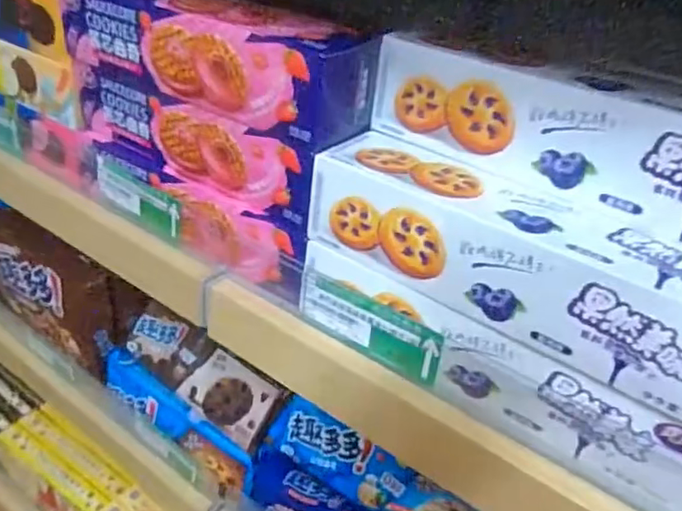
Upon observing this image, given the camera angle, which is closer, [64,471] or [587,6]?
[587,6]

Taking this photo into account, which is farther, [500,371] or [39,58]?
[39,58]

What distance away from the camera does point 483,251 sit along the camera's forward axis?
29.9 cm

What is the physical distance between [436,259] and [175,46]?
0.669 ft

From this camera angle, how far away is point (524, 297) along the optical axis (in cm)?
29.7

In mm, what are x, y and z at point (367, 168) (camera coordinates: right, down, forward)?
(14, -47, 330)

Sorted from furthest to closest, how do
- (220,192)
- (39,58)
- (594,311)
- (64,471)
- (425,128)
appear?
1. (64,471)
2. (39,58)
3. (220,192)
4. (425,128)
5. (594,311)

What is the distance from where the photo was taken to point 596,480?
12.50 inches

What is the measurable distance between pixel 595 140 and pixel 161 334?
465 mm

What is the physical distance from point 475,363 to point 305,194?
135 mm

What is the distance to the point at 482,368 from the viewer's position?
0.332 meters

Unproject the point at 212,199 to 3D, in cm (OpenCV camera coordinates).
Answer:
(-8.8, -3.8, 40.9)

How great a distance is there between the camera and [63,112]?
0.469 m

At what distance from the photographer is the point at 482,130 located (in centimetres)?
33.1

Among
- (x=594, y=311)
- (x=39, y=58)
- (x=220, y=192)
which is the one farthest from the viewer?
(x=39, y=58)

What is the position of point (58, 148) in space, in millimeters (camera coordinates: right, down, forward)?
(-233, -89, 489)

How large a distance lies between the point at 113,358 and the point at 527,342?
470 millimetres

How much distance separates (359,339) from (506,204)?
11.9 cm

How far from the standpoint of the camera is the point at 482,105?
0.327 meters

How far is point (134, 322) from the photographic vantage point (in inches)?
24.94

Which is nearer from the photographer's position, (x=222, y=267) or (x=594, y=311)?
(x=594, y=311)

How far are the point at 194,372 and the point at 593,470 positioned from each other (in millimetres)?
384

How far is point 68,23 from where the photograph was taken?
417 millimetres
